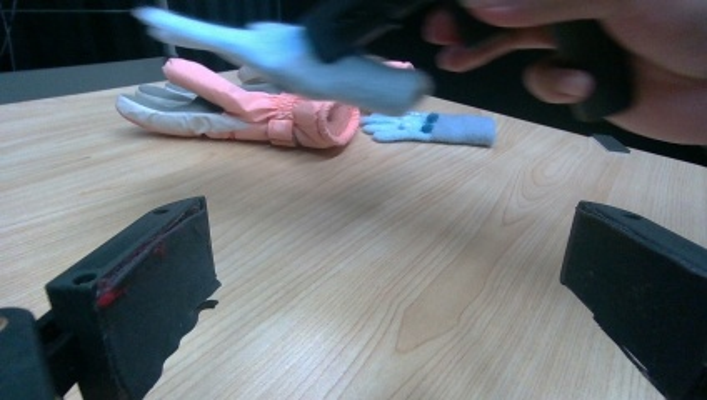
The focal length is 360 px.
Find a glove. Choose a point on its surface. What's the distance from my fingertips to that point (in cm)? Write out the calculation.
Where the fingertips would meet: at (384, 224), depth ≈ 11.4 cm
Glove: at (232, 112), depth ≈ 30.8 cm
Forward = object depth - fingertip depth = 30.8 - 11.4 = 19.4 cm
Right of the fingertips ≈ -11.3 cm
Down from the fingertips ≈ -8.2 cm
Distance = √(forward² + right² + down²) = √(19.4² + (-11.3)² + (-8.2)²) = 23.9 cm
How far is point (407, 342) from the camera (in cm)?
15.6
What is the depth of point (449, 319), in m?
0.168
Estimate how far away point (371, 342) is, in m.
0.154
